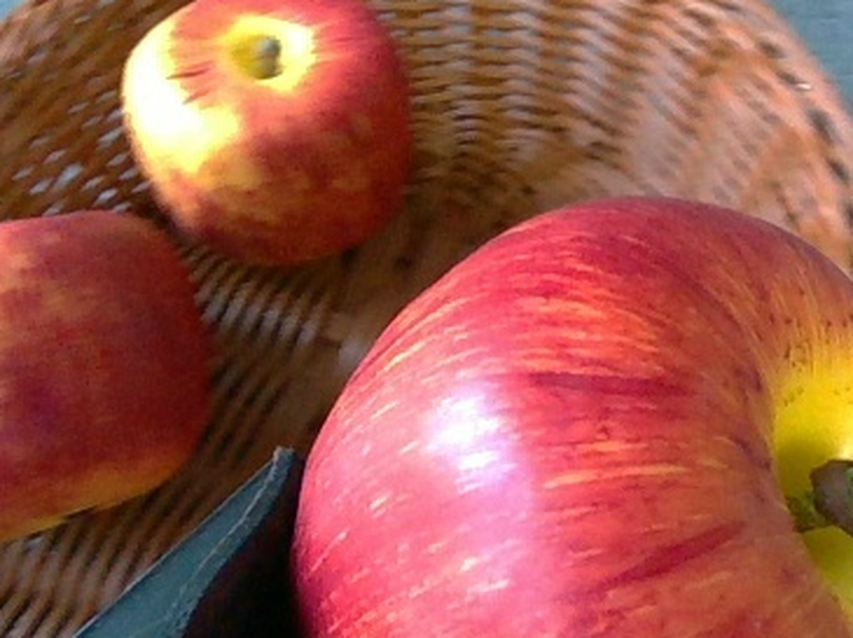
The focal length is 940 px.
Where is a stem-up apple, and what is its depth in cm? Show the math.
Pixel: (265, 118)
Edges: (140, 168), (408, 79)
Size in pixels = √((408 - 140)² + (168 - 79)²) = 282 px
Real size ≈ 6.8 cm
Depth = focal length × real size / size in pixels = 940 × 6.8 / 282 = 22.7 cm
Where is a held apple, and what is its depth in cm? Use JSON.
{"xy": [611, 510], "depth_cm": 6.9}
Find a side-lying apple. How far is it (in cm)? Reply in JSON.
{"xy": [5, 375], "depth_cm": 17.1}
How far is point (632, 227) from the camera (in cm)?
8.7
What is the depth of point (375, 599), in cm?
7.2
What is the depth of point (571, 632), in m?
0.066
